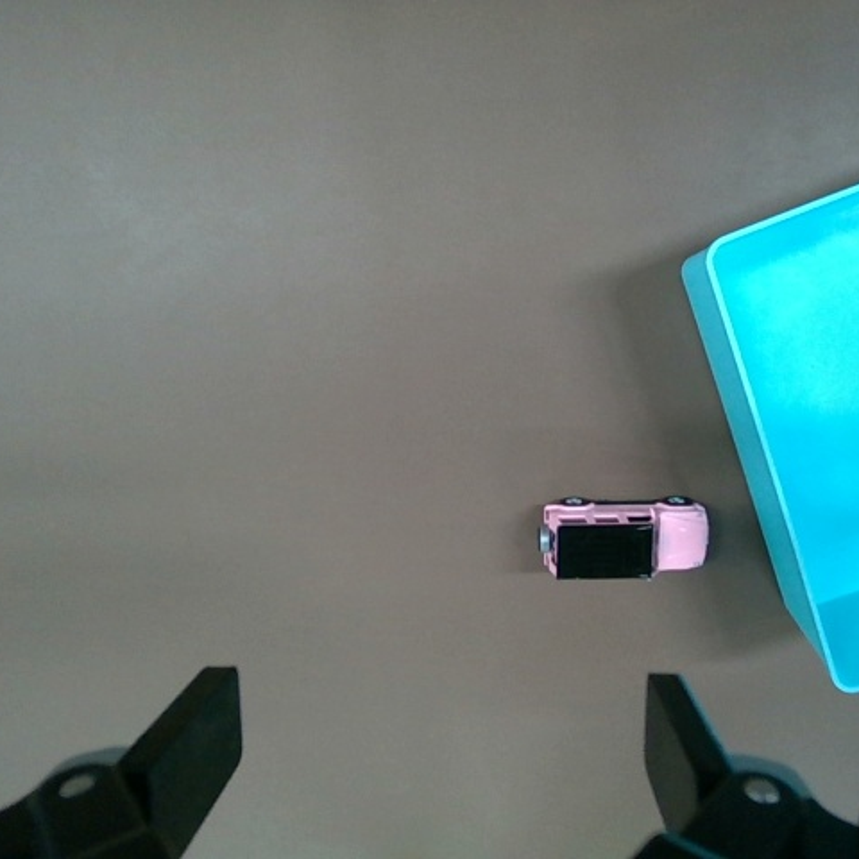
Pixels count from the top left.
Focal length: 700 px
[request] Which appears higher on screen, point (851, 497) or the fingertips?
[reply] point (851, 497)
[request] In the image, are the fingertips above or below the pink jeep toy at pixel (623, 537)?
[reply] below
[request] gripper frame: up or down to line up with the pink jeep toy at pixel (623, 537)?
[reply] down
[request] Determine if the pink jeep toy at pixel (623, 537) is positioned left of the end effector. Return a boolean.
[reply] false
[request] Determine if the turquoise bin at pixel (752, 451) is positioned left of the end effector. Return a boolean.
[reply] false
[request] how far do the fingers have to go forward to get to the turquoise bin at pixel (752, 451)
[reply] 31 cm
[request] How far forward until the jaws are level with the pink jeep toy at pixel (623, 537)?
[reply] 34 cm
